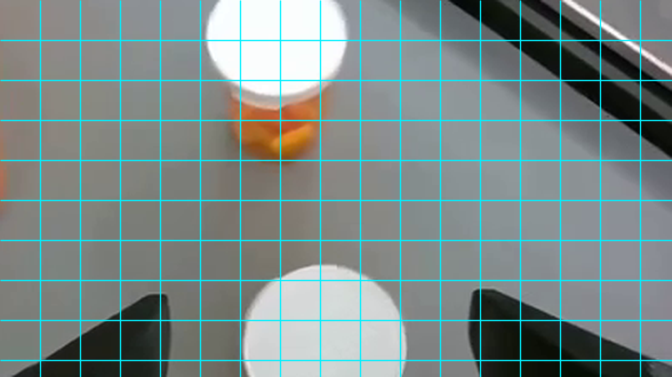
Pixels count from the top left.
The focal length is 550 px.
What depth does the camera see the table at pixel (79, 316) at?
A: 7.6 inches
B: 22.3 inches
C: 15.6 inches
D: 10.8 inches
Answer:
A: 7.6 inches
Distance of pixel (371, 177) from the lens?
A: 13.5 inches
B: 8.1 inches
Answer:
B: 8.1 inches
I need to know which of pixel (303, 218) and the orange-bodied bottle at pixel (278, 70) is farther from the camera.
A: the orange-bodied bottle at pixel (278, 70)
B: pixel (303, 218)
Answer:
B: pixel (303, 218)
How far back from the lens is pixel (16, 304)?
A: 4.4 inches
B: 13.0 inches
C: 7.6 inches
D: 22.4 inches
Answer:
C: 7.6 inches
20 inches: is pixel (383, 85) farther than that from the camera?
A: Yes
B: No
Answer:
B: No
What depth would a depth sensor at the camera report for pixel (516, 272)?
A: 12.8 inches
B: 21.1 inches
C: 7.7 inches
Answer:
C: 7.7 inches
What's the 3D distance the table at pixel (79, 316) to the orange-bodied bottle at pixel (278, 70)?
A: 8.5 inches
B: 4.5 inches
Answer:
B: 4.5 inches
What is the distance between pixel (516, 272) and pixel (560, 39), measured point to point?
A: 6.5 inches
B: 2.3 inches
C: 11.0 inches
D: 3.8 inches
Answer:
D: 3.8 inches
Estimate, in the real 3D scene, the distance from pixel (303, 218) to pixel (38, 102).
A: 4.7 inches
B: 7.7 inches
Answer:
A: 4.7 inches
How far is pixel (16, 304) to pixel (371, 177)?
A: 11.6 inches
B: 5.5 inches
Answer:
B: 5.5 inches
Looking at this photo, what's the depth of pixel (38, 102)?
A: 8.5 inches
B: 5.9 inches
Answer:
A: 8.5 inches
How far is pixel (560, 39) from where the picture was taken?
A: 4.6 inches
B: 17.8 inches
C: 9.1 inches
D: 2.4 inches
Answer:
C: 9.1 inches
